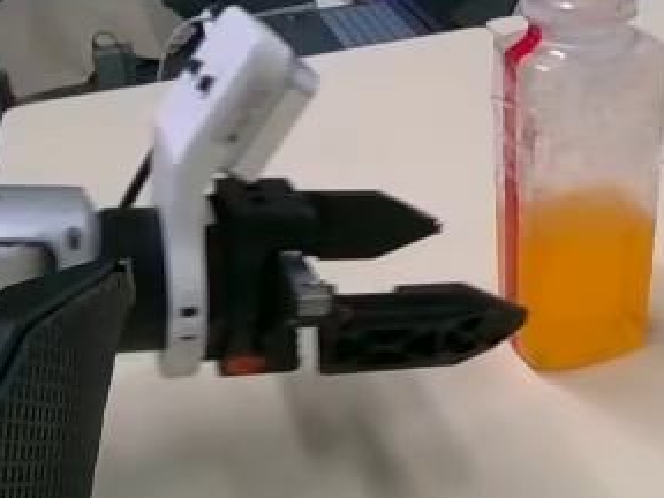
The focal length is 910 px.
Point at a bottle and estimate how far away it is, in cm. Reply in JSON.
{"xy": [579, 79], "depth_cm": 31.6}
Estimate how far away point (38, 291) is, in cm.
8.8
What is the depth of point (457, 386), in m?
0.351
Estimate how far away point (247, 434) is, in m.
0.328
